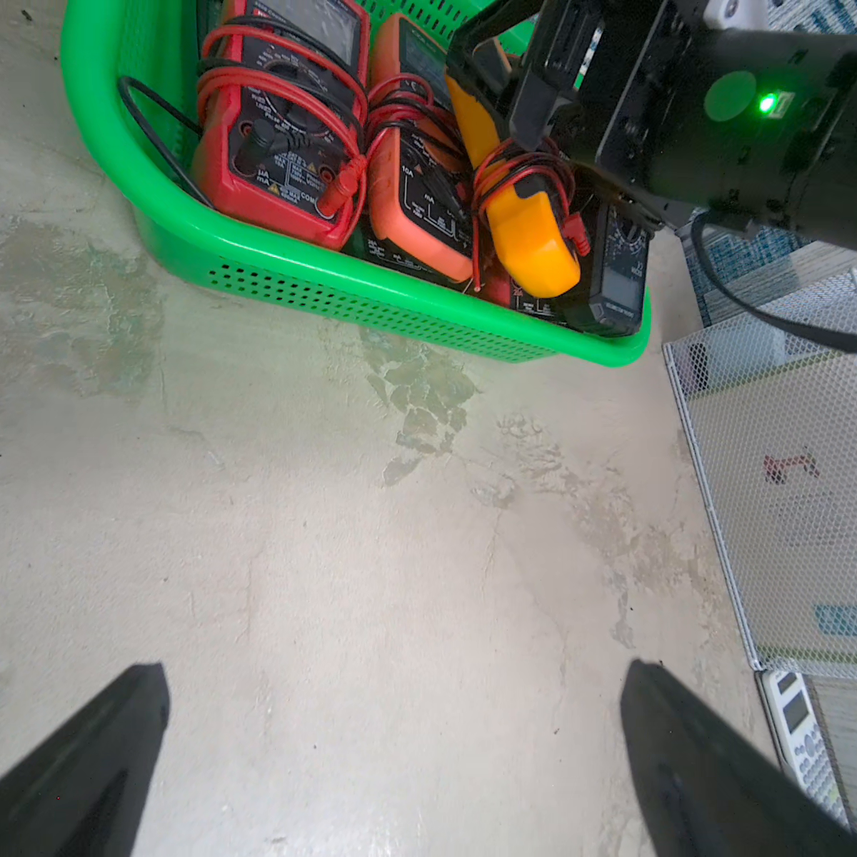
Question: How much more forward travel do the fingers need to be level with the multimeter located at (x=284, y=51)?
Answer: 22.5 cm

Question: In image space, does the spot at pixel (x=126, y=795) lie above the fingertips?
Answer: no

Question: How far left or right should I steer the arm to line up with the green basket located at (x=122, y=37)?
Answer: left 10.9 cm

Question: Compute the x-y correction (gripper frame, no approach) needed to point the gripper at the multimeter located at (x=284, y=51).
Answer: left 5.5 cm, then up 13.2 cm

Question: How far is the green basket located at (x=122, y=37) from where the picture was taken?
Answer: 19.1 cm

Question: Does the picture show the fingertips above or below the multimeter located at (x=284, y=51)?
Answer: below

